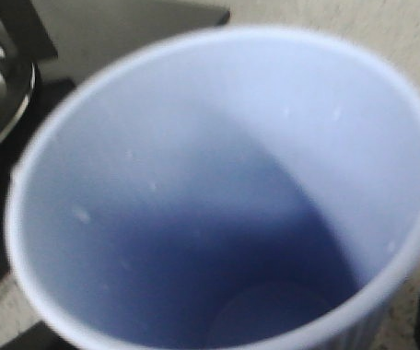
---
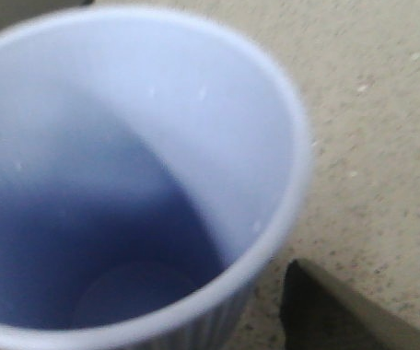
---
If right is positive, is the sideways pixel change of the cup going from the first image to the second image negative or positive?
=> Negative
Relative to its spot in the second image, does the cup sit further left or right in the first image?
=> Right
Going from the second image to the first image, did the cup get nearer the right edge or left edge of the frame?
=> Right edge
